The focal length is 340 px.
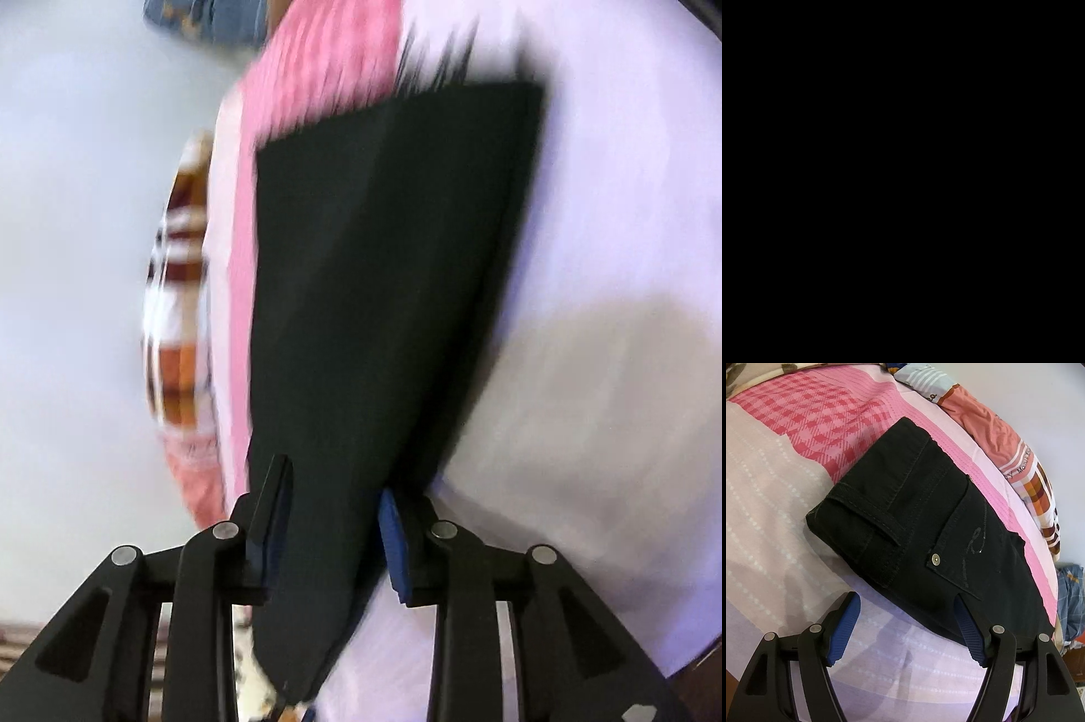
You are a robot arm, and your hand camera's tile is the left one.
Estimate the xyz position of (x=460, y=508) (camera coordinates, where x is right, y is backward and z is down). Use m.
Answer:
(0.033, -0.100, 0.046)

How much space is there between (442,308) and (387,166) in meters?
0.050

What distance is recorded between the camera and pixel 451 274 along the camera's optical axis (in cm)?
8.7

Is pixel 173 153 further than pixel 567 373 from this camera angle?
Yes

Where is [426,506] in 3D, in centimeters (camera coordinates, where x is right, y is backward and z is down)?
(2.0, -9.3, 4.2)

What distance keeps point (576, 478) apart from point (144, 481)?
3.219ft

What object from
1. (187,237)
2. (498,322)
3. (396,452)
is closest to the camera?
(498,322)

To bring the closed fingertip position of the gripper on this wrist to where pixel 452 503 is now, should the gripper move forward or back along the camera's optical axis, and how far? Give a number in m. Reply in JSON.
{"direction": "back", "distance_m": 0.024}

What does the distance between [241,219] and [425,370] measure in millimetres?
290

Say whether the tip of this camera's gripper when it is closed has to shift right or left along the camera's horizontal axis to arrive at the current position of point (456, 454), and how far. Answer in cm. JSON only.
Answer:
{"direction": "right", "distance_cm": 4.0}

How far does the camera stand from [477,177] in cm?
7.7

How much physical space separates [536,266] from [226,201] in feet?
1.331

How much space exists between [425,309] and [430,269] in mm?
11

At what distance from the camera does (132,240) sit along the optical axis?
1.841 feet

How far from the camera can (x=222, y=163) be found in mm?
393

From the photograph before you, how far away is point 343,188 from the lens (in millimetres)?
119

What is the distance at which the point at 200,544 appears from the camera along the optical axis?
0.064 m

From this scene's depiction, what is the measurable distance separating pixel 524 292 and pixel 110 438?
0.908 m

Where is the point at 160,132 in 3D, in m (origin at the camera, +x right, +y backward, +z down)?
(-0.388, -0.496, -0.476)

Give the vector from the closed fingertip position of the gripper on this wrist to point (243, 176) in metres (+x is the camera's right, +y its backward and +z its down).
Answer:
(-0.106, -0.174, -0.234)

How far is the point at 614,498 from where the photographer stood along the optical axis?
0.186 ft

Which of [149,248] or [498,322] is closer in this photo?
[498,322]

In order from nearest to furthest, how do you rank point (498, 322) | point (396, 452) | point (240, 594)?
point (240, 594) < point (498, 322) < point (396, 452)

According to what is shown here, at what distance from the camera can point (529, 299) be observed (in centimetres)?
7.7

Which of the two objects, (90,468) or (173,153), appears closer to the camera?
(173,153)

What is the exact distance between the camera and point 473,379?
0.092m

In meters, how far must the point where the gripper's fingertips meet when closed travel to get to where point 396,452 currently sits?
0.032
